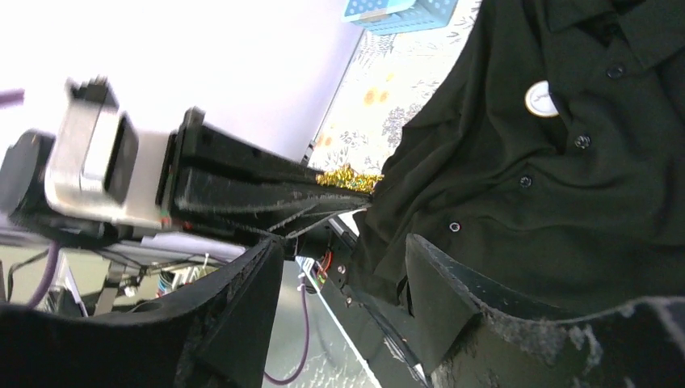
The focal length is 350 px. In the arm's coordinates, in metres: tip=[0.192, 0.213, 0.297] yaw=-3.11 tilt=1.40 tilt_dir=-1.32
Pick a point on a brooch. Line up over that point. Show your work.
Brooch: at (347, 178)
Going straight down, the gripper lands at: (591, 296)
Offset right in the picture ≈ -0.051 m
Offset up in the picture ≈ 0.065 m
Picture right, in the arm's axes = (cos(yaw), sin(yaw)) = (cos(-3.11), sin(-3.11)) = (-1.000, -0.032)
Picture up, in the arm's axes = (-sin(yaw), cos(yaw)) = (0.032, -1.000)
Move = offset right × picture right + offset up × picture up = -0.051 × (-1.000, -0.032) + 0.065 × (0.032, -1.000) = (0.053, -0.063) m
New position = tip + move = (0.192, 0.213) + (0.053, -0.063) = (0.245, 0.150) m
Distance to move = √(0.053² + (-0.063)²) = 0.082 m
Lined up before moving (within 0.02 m)? 0.082 ≥ 0.02, so no
